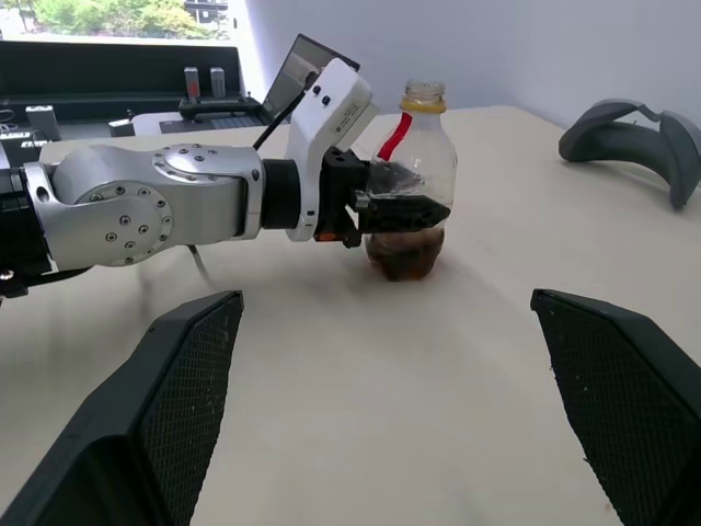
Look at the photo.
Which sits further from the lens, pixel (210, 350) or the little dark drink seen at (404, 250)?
The little dark drink seen at (404, 250) is deeper.
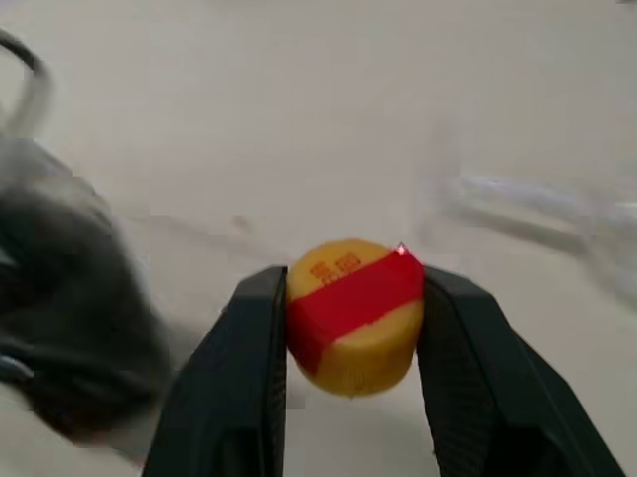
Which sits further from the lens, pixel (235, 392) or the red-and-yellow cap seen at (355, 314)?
The red-and-yellow cap seen at (355, 314) is deeper.
